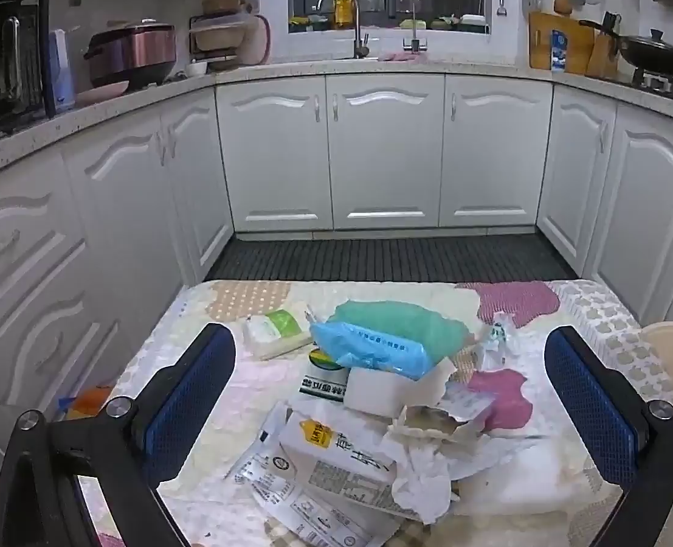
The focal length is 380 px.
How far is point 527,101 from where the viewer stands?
1208mm

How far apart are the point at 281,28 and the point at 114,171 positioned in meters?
1.31

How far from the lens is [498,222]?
1.50 meters

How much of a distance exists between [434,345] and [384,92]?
1.22m

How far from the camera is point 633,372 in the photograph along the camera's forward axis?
0.25 meters

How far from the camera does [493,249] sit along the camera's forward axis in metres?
1.46

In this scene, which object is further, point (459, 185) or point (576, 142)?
point (459, 185)

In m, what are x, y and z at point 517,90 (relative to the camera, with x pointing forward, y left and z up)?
(1.193, -0.686, 0.696)

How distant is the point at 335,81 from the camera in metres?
1.25

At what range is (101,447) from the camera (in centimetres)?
5.8

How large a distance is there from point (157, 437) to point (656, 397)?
1.152 feet

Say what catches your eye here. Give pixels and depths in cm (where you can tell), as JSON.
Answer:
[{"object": "green bag", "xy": [414, 320], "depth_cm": 28.6}, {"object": "white printed carton", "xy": [335, 463]}, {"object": "small counter", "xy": [590, 311], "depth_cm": 33.0}, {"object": "flat printed wrapper", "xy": [298, 512]}, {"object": "white-and-green tissue pack", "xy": [274, 333], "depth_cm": 34.7}, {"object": "blue plastic pouch", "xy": [374, 348], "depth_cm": 22.5}]

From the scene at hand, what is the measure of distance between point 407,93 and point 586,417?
4.541ft

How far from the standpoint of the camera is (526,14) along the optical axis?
135.7 cm

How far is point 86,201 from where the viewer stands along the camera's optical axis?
694mm

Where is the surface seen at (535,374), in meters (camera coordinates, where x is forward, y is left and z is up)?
(0.281, -0.167, -0.092)

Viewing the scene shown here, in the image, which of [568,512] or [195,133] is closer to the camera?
[568,512]

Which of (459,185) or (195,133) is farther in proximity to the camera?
(459,185)
